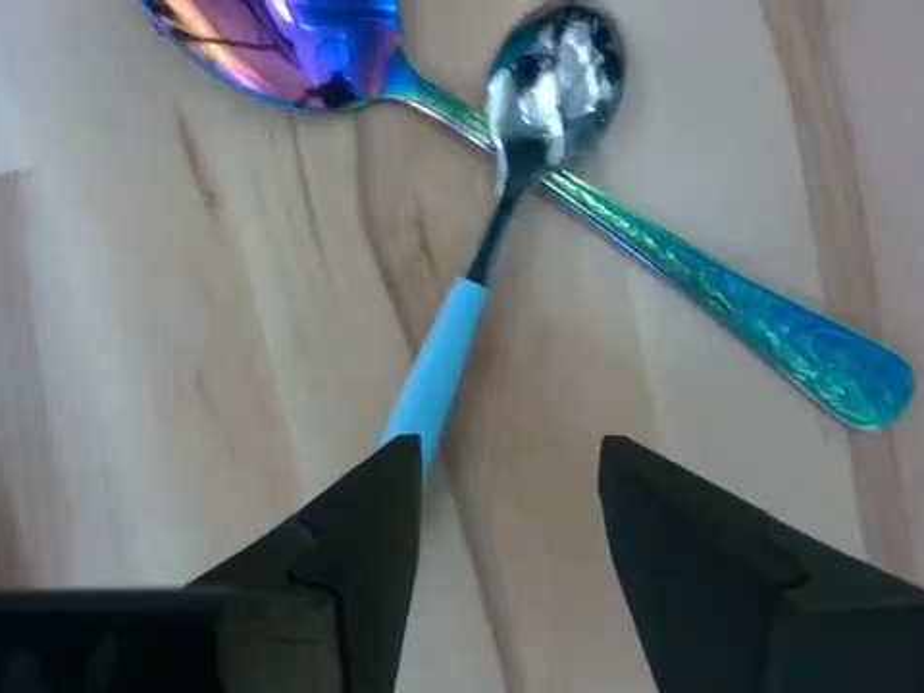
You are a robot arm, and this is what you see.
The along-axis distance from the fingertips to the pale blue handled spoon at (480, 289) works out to 1.6 in.
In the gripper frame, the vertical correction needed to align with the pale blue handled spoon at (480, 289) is 0.8 in up.
